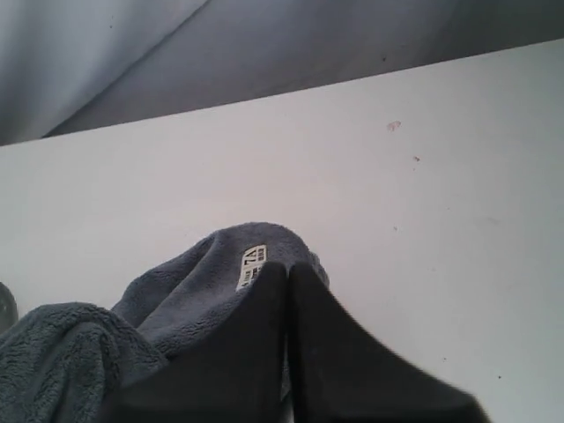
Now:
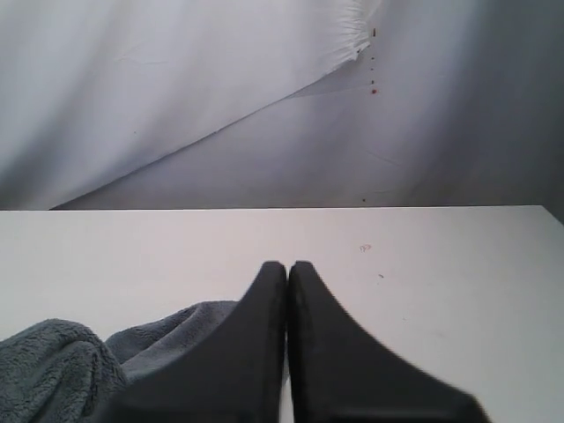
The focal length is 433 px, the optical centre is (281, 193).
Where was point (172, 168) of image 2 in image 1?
[163, 62]
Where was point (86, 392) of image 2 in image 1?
[101, 383]
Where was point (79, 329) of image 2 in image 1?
[78, 310]
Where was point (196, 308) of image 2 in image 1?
[214, 239]
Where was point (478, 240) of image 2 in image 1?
[528, 92]
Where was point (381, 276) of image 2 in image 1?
[416, 159]
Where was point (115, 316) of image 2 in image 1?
[134, 252]
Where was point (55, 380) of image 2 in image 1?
[60, 383]
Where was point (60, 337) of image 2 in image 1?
[55, 329]
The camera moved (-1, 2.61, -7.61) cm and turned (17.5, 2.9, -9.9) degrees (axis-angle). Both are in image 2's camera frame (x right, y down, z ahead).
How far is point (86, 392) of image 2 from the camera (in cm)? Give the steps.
In image 1: (101, 383)
Lens distortion: small
With the camera's turn undone = (101, 383) rotated by (-17.5, -2.9, 9.9) degrees = (-16, 532)
Disparity in y = 532 − 392 = 140 px
Pixels from centre = 532 − 193 = 339 px
Depth = (focal length × move down − pixels from centre × move ahead) / disparity = (433 × 2.61 − 339 × (-7.61)) / 140 = (1130.13 − (-2579.79)) / 140 = 3709.92 / 140 = 26.5 cm
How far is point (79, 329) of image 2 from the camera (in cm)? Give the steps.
In image 1: (78, 310)
Lens distortion: small
With the camera's turn undone = (78, 310) rotated by (-17.5, -2.9, 9.9) degrees = (-11, 428)
Disparity in y = 428 − 329 = 99 px
Pixels from centre = 428 − 193 = 235 px
Depth = (focal length × move down − pixels from centre × move ahead) / disparity = (433 × 2.61 − 235 × (-7.61)) / 99 = (1130.13 − (-1788.35)) / 99 = 2918.48 / 99 = 29.5 cm
